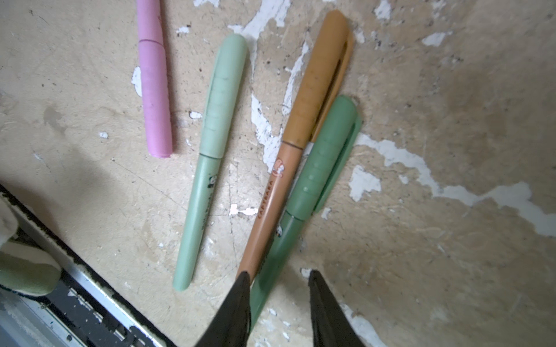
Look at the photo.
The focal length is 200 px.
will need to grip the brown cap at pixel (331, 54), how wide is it I'd put it at 0.018 m.
